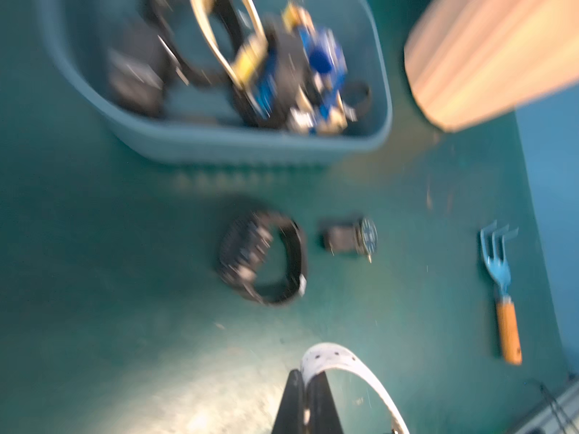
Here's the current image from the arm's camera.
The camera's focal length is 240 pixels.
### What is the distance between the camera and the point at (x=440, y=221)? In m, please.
0.333

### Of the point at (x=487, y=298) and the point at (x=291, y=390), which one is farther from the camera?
point at (x=487, y=298)

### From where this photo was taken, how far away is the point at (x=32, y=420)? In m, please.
0.149

